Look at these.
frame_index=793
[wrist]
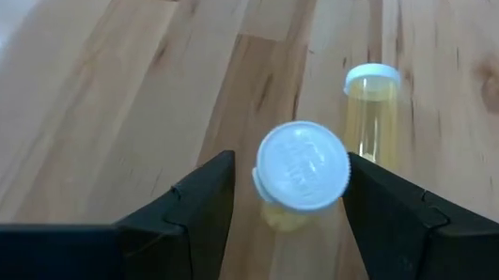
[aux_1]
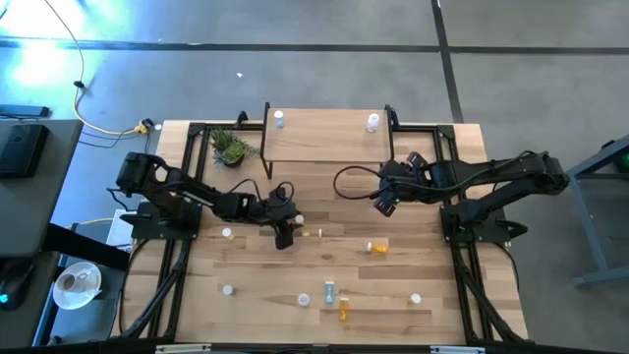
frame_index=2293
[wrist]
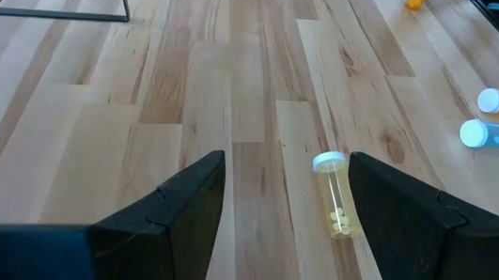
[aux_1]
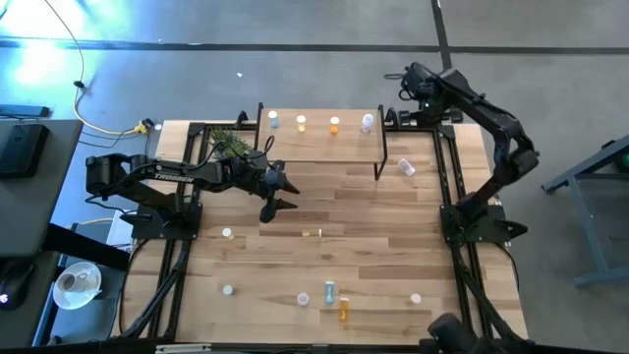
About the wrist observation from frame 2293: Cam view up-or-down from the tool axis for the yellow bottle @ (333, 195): Down.
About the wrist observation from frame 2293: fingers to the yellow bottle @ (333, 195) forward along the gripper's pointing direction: 113 mm.
